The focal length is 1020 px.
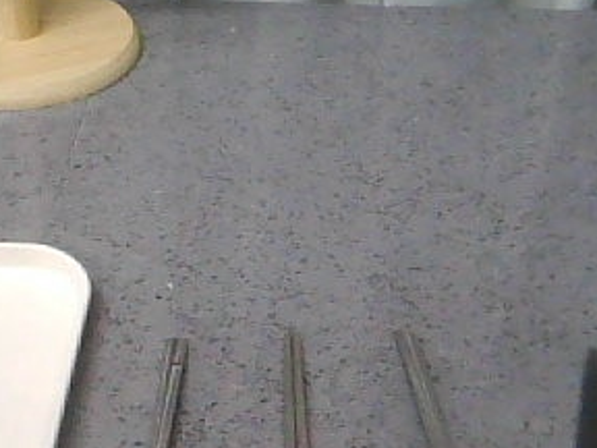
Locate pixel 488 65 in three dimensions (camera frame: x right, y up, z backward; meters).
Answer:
(0.117, 0.099, -0.638)

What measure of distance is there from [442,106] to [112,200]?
0.204 meters

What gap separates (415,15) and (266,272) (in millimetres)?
291

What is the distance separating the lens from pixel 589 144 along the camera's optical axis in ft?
1.863

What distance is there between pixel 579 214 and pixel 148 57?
0.903 ft

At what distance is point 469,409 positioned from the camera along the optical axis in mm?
410

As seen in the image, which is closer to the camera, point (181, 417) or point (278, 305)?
point (181, 417)

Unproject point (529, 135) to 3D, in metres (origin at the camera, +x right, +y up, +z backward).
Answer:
(0.128, 0.049, -0.573)

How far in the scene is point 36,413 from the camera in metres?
0.393

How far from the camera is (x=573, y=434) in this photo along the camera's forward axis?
0.402m

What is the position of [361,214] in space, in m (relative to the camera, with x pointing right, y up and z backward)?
(0.031, 0.005, -0.508)

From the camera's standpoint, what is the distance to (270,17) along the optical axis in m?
0.678

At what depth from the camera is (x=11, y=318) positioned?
1.418ft

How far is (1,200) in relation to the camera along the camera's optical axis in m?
0.501

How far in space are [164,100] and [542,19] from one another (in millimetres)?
272

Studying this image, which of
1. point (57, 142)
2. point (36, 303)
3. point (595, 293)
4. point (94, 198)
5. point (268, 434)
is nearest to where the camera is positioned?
point (268, 434)

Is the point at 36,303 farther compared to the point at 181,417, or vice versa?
the point at 36,303

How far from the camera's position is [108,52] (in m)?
0.603

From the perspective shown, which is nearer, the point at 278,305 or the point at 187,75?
the point at 278,305

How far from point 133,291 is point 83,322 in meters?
0.028

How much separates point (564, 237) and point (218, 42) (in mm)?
260

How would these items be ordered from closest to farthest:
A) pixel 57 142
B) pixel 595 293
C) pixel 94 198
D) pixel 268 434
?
1. pixel 268 434
2. pixel 595 293
3. pixel 94 198
4. pixel 57 142

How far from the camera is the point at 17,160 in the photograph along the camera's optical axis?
52.8 cm
